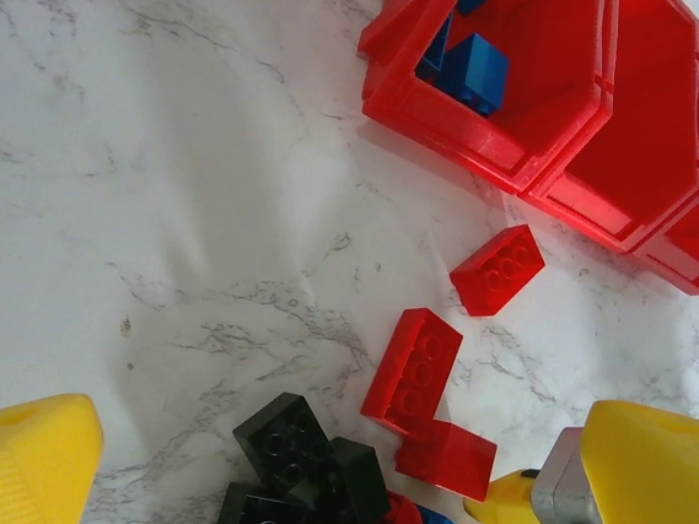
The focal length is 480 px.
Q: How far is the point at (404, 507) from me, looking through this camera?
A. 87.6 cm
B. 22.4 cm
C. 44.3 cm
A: B
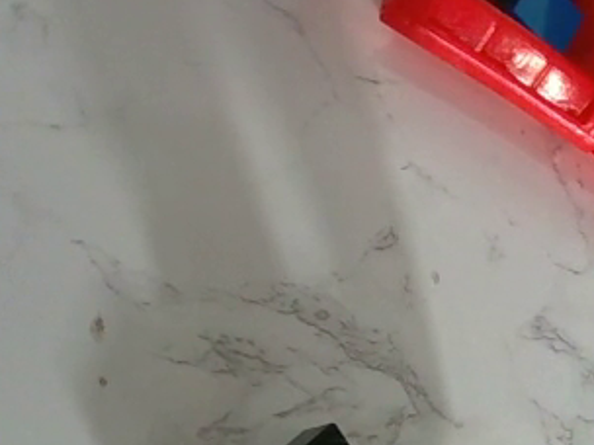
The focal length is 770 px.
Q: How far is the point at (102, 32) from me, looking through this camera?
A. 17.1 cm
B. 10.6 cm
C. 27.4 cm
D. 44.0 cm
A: C
